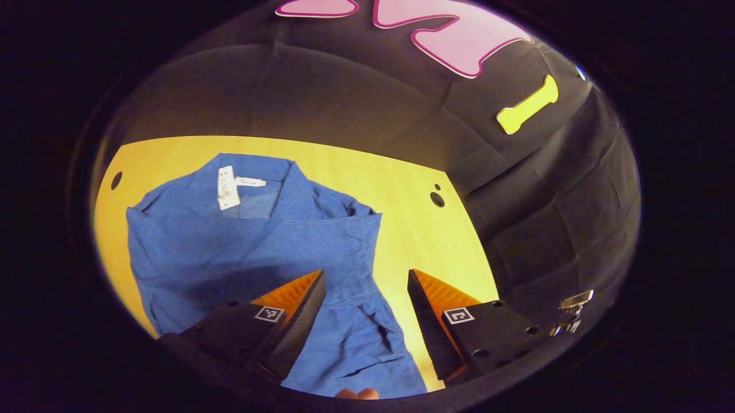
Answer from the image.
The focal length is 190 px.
1. i need the depth for the point at [464, 302]
1) 21.6 cm
2) 8.5 cm
3) 13.5 cm
2
2. i need the depth for the point at [482, 261]
1) 46.0 cm
2) 76.5 cm
1
3. i need the depth for the point at [434, 304]
1) 8.7 cm
2) 3.0 cm
3) 4.2 cm
4) 6.1 cm
1
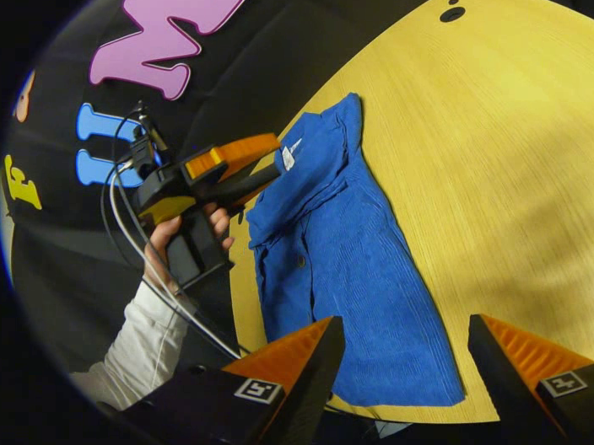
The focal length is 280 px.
4. i need the depth for the shirt @ [347, 279]
1) 18.4 cm
2) 35.2 cm
3) 9.6 cm
4) 67.3 cm
2
5. i need the depth for the point at [273, 302]
1) 79.1 cm
2) 111.2 cm
3) 56.2 cm
3
6. i need the depth for the point at [507, 199]
1) 18.9 cm
2) 40.8 cm
3) 27.7 cm
1
